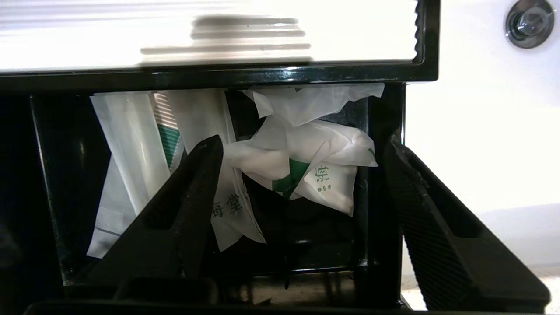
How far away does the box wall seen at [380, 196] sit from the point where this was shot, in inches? About 6.9 in.
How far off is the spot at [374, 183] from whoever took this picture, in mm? About 180 mm.
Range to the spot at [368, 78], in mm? About 128 mm.
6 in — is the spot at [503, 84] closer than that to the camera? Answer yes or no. No.
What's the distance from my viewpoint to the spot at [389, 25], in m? About 0.127 m.
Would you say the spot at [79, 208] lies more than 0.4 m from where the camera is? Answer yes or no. No.
